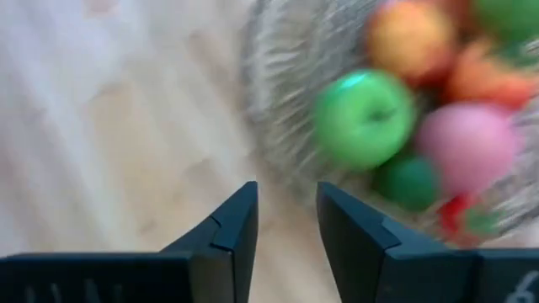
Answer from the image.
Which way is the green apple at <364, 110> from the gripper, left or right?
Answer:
Going by the photo, right.
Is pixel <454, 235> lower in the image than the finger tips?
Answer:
Yes.
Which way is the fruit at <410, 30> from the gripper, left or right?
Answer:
Going by the photo, right.
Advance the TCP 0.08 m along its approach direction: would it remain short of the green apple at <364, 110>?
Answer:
yes
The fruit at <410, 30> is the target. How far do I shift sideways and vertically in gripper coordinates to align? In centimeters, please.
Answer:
It's 10.4 cm right and 7.0 cm up in the gripper's frame.
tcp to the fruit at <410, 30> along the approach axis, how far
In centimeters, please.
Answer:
14.5 cm more.
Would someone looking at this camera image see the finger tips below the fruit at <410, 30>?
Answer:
Yes.
